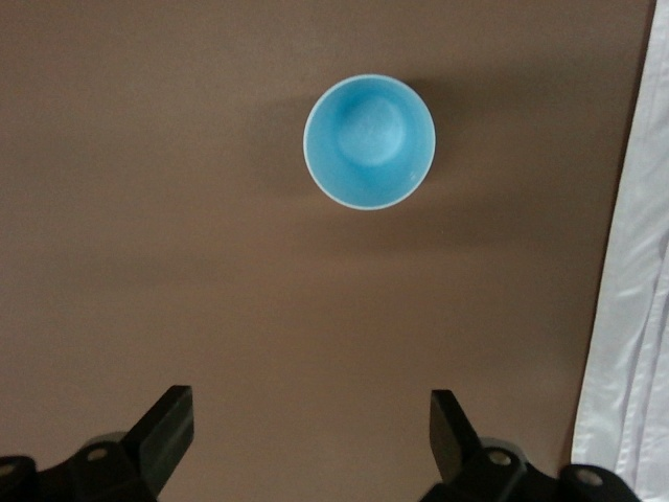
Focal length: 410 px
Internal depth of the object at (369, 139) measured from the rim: 0.079m
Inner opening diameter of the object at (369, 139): 0.073m
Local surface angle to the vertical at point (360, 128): 86°
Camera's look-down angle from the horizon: 68°
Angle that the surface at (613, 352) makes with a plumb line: 89°
